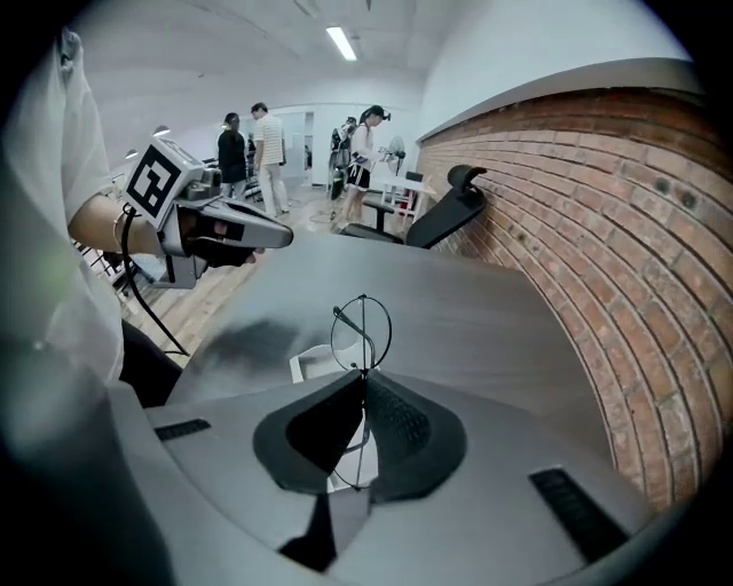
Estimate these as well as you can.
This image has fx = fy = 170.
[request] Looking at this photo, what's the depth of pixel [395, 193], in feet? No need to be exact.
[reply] 7 feet
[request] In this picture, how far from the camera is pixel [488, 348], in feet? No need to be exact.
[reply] 1 foot
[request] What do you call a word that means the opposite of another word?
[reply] An antonym
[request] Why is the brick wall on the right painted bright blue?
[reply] The brick wall isn't blue; its bricks are reddish-brown.
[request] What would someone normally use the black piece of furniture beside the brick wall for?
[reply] It is a chair, normally used for sitting on.
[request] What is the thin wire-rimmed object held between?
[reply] The gripper's two black fingers
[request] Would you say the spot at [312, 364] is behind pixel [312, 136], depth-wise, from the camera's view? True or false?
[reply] False
